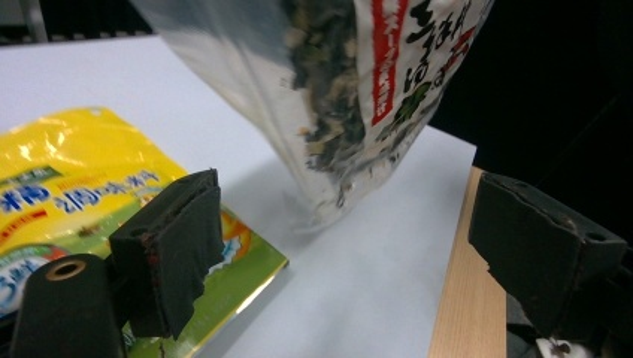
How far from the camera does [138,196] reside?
19.8 cm

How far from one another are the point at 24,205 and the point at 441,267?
0.267 meters

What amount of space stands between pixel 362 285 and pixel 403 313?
3.1 centimetres

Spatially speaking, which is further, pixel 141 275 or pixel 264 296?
pixel 264 296

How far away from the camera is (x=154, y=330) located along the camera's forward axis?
68 mm

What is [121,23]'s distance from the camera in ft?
6.201

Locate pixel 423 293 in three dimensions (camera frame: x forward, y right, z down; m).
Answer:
(0.222, 0.073, 0.078)

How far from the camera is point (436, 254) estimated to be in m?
0.256

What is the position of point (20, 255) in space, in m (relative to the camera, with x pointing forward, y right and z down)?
(0.150, -0.138, 0.036)

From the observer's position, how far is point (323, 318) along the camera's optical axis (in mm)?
187

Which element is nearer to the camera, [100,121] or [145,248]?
[145,248]

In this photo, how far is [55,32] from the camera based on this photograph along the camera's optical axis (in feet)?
5.700

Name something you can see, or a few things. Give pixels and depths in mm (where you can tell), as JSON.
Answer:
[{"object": "bag", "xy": [359, 90]}, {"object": "yellow pouch", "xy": [66, 196], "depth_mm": 185}]

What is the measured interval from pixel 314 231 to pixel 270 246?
5.0 cm

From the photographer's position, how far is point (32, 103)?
0.929 feet

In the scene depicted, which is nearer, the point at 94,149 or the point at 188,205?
the point at 188,205

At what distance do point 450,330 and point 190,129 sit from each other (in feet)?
0.917

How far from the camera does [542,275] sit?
0.072m
